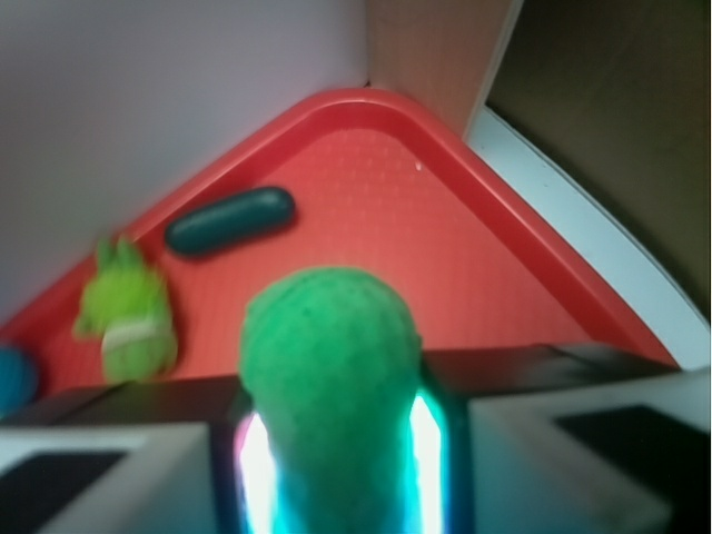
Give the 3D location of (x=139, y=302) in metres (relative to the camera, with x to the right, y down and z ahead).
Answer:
(-0.098, 0.015, 0.179)

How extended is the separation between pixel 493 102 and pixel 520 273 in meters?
0.110

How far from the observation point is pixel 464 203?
206 mm

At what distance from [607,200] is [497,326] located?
9.9 centimetres

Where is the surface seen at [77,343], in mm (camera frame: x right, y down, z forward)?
(-152, 41, 205)

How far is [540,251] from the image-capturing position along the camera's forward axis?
184 mm

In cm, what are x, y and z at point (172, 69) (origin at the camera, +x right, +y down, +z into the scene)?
(-7.6, -9.3, 16.3)

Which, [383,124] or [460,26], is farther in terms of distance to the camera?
[383,124]

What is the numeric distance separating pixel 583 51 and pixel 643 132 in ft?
0.155

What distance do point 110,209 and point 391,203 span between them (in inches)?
6.18

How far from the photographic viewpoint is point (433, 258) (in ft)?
0.657

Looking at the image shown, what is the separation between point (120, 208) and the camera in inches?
7.90

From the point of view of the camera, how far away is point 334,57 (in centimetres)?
20.9

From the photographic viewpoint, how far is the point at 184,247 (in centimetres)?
20.0

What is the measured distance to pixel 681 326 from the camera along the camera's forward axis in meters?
0.183

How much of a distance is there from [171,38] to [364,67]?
0.118 metres

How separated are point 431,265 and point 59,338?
0.719ft

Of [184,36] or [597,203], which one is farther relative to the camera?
[597,203]

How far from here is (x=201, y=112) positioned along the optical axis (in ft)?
0.618

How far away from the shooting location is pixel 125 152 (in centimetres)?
17.9
